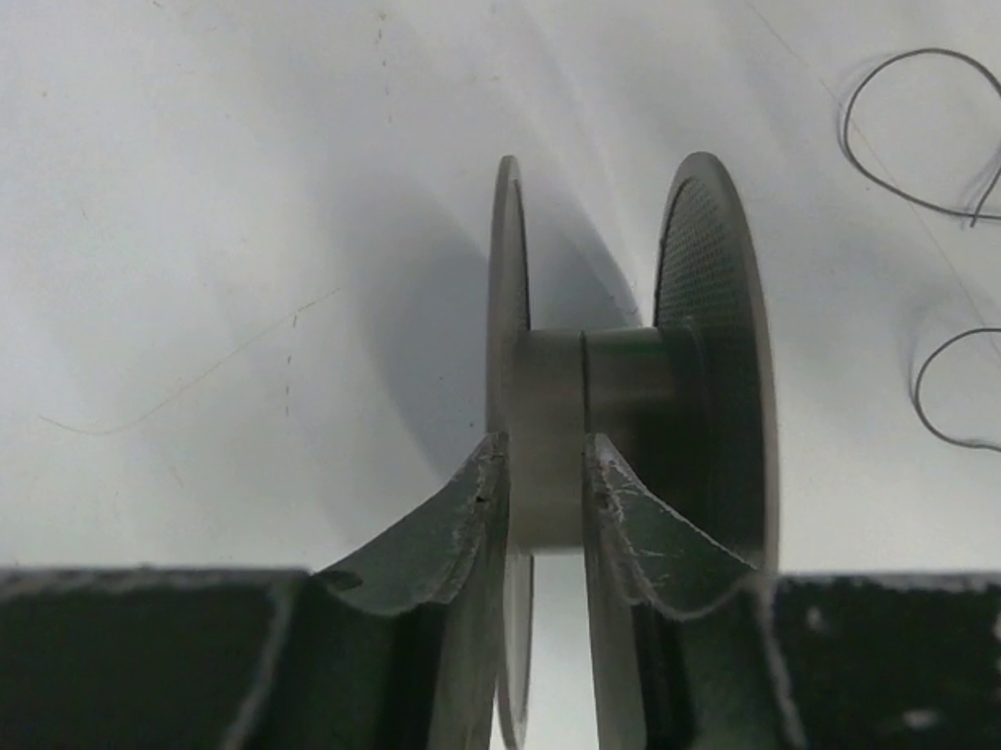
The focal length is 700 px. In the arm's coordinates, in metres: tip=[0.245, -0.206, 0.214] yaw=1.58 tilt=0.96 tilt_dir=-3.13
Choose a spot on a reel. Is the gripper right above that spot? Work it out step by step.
Reel: at (624, 378)
Where the gripper would land: (549, 441)
Error right in the image ≈ 0.023 m
Error up in the image ≈ 0.019 m
Image right, in the arm's axes = (cos(yaw), sin(yaw)) = (cos(1.58), sin(1.58)) = (-0.009, 1.000)
Image up, in the arm's axes = (-sin(yaw), cos(yaw)) = (-1.000, -0.009)
Move = error right × image right + error up × image up = 0.023 × (-0.009, 1.000) + 0.019 × (-1.000, -0.009) = (-0.019, 0.023) m
Goal = tip + move = (0.245, -0.206) + (-0.019, 0.023) = (0.226, -0.183) m
Length of the move = √((-0.019)² + 0.023²) = 0.030 m
Lined up (within 0.02 m)? 0.030 ≥ 0.02, so no
